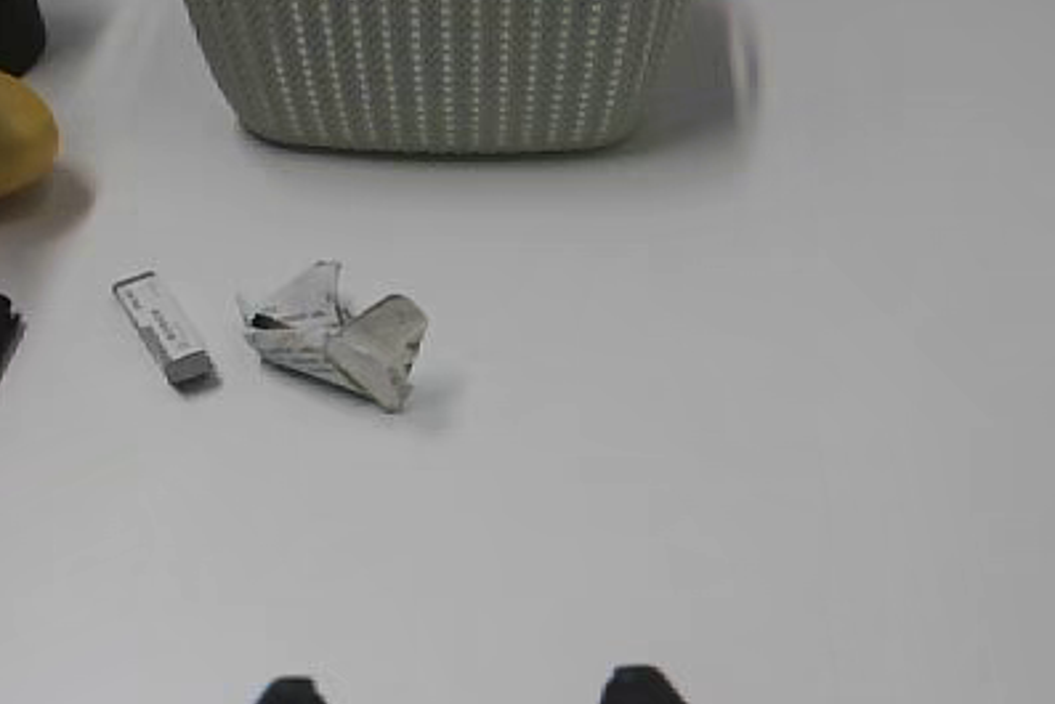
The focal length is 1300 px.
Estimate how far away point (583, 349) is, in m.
0.469
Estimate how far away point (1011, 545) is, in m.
0.415
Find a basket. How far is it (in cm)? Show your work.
Pixel: (368, 35)
Opposite edges: (197, 35), (673, 35)
Span in the image = 673 - 197 = 476 px
Real span ≈ 18.0 cm
Depth = focal length · real span / span in the image = 1300 · 18.0 / 476 = 49.2 cm
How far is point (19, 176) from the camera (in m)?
0.494
